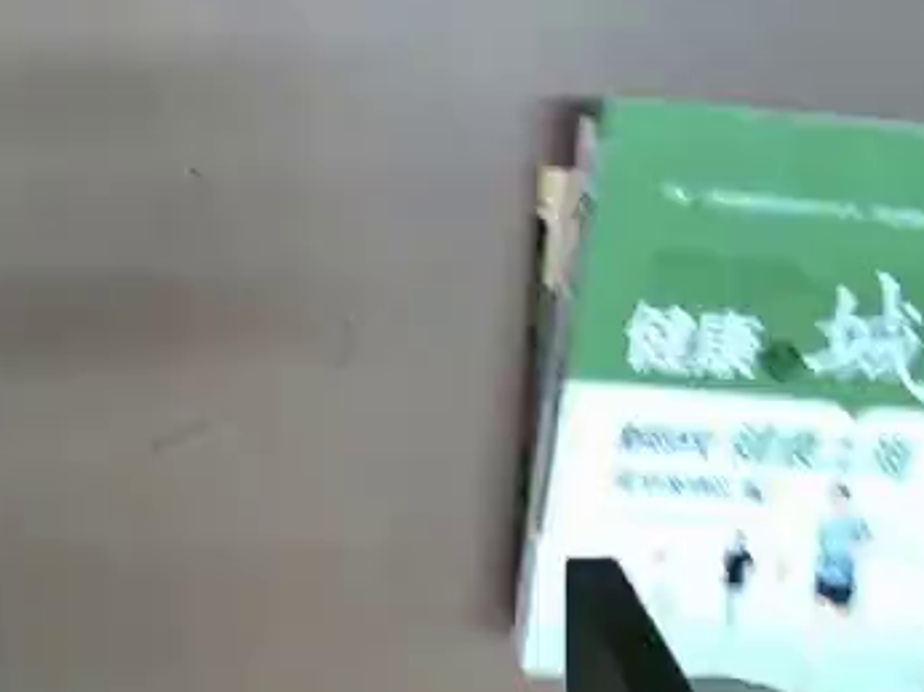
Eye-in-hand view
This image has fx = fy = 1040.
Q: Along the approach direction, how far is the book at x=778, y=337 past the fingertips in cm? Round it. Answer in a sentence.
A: The forward distance from the fingertips along the gripper's axis to the book at x=778, y=337 is 25 cm.
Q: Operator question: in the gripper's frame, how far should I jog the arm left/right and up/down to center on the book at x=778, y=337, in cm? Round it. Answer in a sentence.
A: The in-plane displacement from the gripper axis to the book at x=778, y=337 amounts to 19 cm to the right and 3 cm down.
